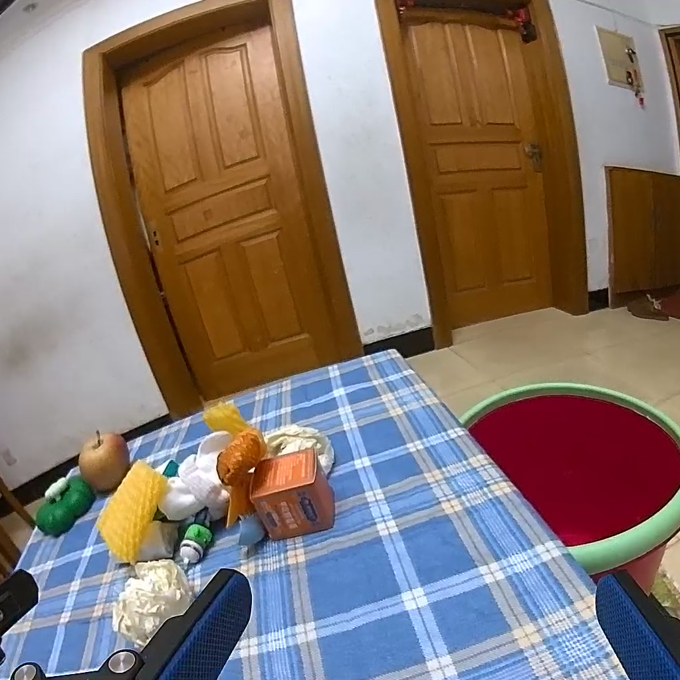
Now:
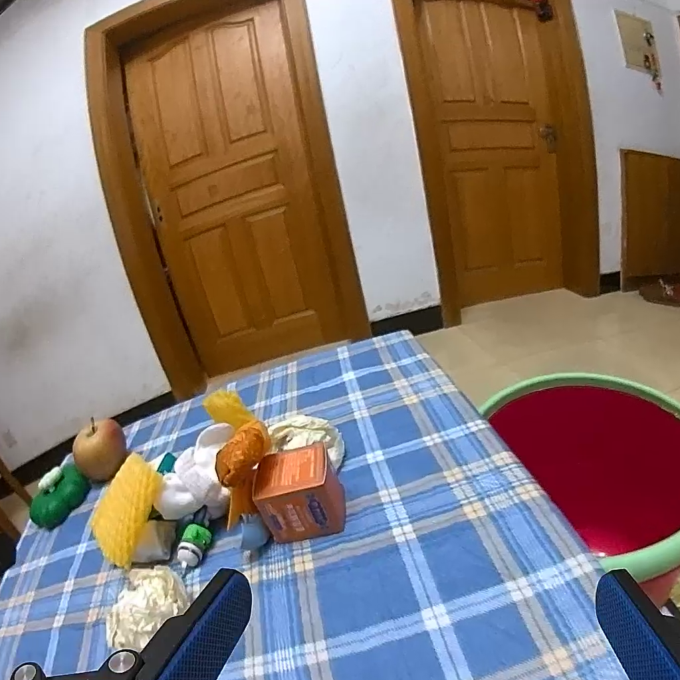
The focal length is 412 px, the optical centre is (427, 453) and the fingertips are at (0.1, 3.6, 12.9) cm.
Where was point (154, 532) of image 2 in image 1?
[158, 532]
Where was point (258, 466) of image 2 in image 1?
[255, 470]
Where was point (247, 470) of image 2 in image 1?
[245, 472]
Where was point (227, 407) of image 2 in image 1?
[226, 418]
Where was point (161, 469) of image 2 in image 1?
[165, 473]
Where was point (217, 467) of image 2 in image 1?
[217, 468]
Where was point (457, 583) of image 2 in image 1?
[435, 569]
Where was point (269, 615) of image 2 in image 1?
[264, 603]
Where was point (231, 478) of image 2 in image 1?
[231, 477]
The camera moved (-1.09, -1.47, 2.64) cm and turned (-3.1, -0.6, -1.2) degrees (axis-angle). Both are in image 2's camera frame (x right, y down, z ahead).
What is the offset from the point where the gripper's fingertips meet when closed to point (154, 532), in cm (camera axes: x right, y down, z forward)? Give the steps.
Match in image 1: (158, 532)
Lens distortion: significant, but it mostly cancels in the depth
Without the rotation = (158, 532) rotated by (3.1, 0.6, 1.2) degrees = (165, 503)
Disparity in y = 503 - 532 = -29 px
Pixels from centre = 503 - 453 = 50 px
Depth = (focal length · move down - pixels from centre · move ahead) / disparity = (412 · (-1.47) - 50 · 2.64) / (-29) = (-605.64 - 132) / (-29) = -737.64 / (-29) = 25.4 cm
Right of the camera ≈ -20.4 cm
Down from the camera ≈ 5.9 cm
Offset = (right, down, depth) - fingertips = (-20.4, 5.9, 25.4) - (0.1, 3.6, 12.9) = (-20.5, 2.3, 12.5) cm
Between the fingers? no
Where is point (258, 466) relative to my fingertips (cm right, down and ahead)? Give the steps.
Match in image 1: (255, 470)
Lens distortion: small
Without the rotation = (255, 470) rotated by (3.1, 0.6, 1.2) degrees = (260, 444)
Disparity in y = 444 - 466 = -22 px
Pixels from centre = 444 - 453 = -9 px
Depth = (focal length · move down - pixels from centre · move ahead) / disparity = (412 · (-1.47) - (-9) · 2.64) / (-22) = (-605.64 - (-23.76)) / (-22) = -581.88 / (-22) = 26.4 cm
Right of the camera ≈ -11.5 cm
Down from the camera ≈ 0.9 cm
Offset = (right, down, depth) - fingertips = (-11.5, 0.9, 26.4) - (0.1, 3.6, 12.9) = (-11.6, -2.7, 13.5) cm
Between the fingers? no
